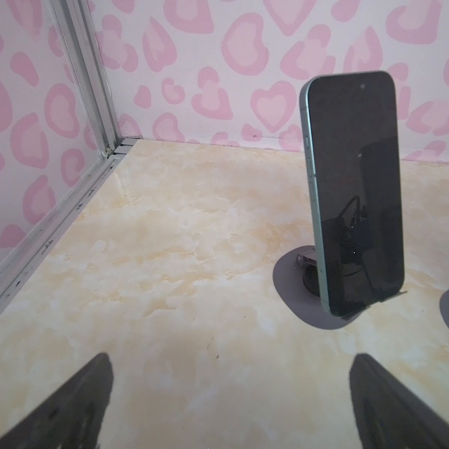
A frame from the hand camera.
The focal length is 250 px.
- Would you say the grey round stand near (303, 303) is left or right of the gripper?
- Right
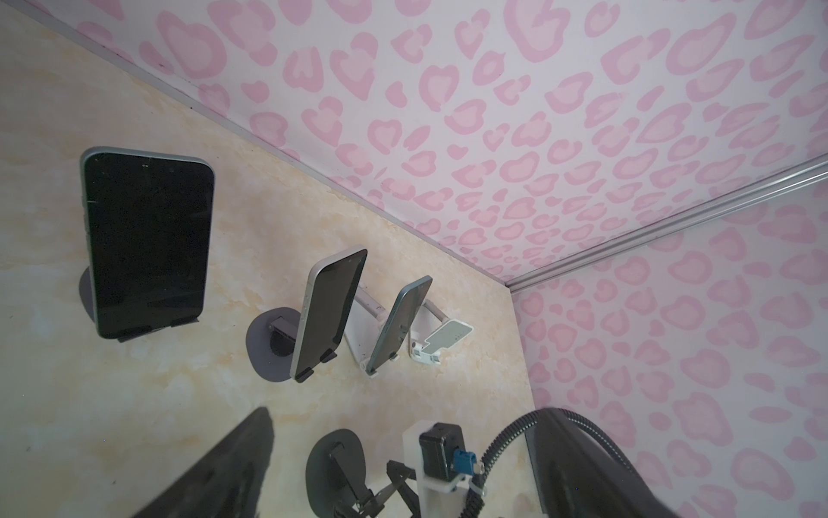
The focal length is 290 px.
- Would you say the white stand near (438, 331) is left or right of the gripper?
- Right
